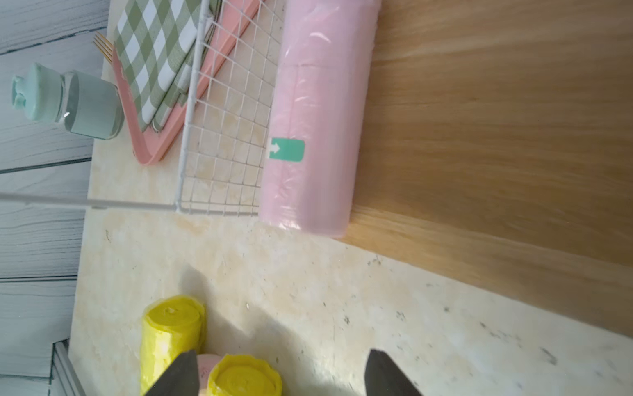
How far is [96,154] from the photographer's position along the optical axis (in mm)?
422

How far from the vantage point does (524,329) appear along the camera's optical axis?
0.13 metres

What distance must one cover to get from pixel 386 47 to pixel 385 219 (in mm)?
90

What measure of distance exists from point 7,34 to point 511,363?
0.67 m

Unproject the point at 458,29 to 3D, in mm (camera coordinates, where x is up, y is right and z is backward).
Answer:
(76, 67, -144)

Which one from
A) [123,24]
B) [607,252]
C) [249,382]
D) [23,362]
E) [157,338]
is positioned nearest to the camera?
[607,252]

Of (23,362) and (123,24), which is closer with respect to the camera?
(123,24)

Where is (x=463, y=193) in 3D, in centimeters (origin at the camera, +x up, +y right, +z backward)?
(0.2, 6.7, -13.9)

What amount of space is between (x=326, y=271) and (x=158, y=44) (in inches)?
11.74

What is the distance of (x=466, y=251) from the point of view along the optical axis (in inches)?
5.40

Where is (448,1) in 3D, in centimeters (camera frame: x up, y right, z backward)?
(9.0, 6.4, -14.7)

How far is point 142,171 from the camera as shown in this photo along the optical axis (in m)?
0.34

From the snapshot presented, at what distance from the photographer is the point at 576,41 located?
0.12 m

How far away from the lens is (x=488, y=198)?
134 mm

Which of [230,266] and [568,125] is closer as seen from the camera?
[568,125]

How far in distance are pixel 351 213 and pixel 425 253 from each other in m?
0.04

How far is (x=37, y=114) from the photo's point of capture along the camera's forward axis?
0.30 metres

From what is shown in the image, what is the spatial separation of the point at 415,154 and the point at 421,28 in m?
0.06

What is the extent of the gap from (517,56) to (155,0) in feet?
1.15

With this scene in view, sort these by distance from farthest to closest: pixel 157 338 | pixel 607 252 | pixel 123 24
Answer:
pixel 123 24
pixel 157 338
pixel 607 252

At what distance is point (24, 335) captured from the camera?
45.4cm

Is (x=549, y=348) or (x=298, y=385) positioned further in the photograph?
(x=298, y=385)

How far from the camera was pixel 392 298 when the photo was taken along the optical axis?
162mm
